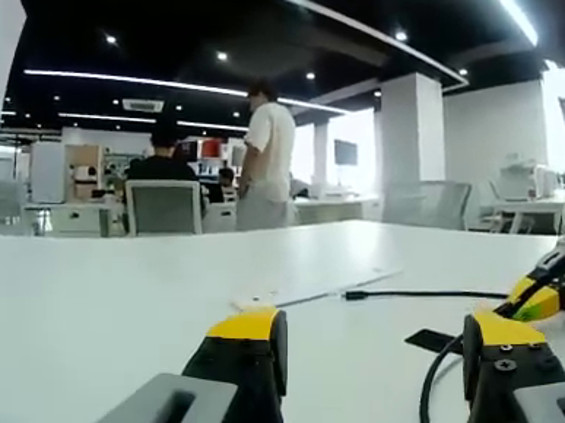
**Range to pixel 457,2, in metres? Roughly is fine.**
2.3 m

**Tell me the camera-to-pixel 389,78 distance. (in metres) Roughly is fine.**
4.3 m

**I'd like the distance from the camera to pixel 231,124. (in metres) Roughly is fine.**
6.1 m

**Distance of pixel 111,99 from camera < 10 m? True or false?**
true

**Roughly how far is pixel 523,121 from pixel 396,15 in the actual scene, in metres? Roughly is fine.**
2.5 m

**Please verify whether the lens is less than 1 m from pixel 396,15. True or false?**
false

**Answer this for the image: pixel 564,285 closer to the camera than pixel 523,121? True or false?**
true

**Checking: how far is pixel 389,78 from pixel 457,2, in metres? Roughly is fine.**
2.0 m

